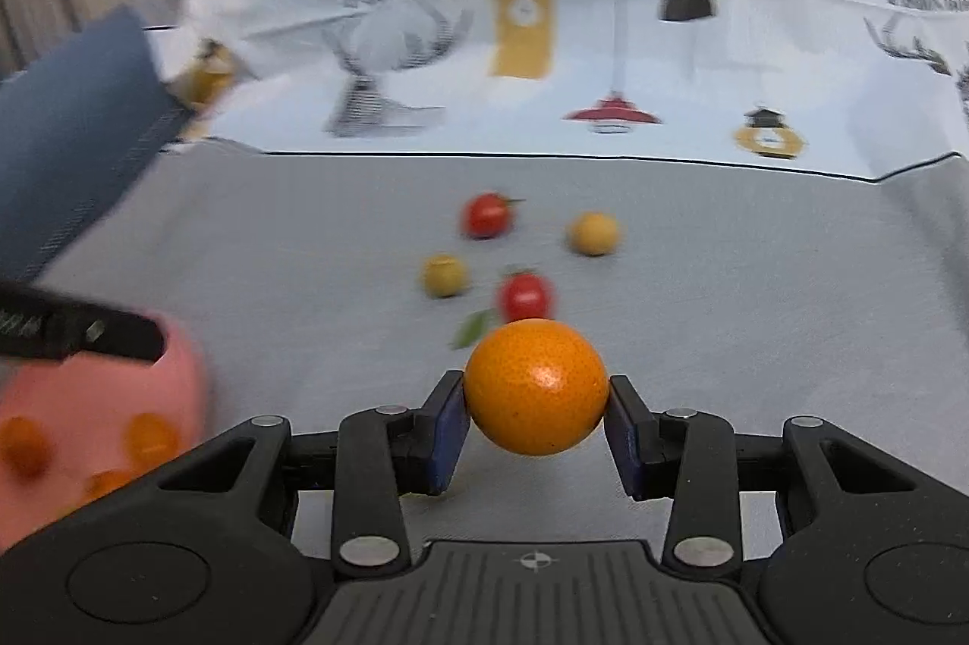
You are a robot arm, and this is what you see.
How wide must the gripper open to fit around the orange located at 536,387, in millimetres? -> Around 33mm, I'd say.
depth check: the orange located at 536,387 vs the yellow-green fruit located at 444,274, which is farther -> The yellow-green fruit is further away.
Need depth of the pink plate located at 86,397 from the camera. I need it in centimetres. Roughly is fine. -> About 28cm from the camera.
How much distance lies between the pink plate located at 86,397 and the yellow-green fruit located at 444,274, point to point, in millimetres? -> I'd say 267mm.
